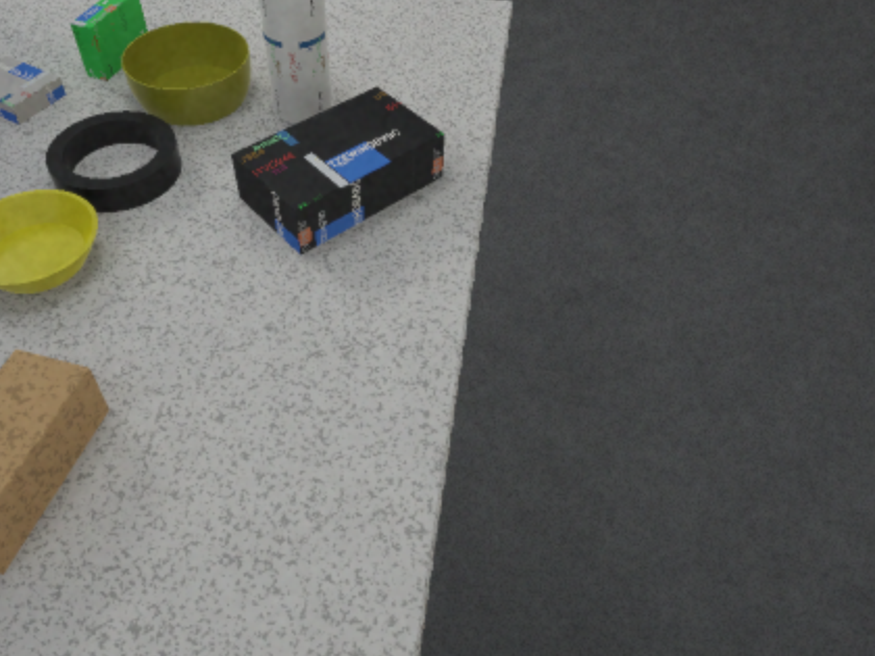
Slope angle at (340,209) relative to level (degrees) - 90 degrees
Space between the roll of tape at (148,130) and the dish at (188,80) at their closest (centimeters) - 1.2 cm
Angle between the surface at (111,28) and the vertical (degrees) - 1 degree
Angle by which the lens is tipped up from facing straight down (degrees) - 40 degrees
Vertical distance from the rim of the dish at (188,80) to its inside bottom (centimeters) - 4.0 cm
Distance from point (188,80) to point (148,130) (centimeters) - 10.2 cm
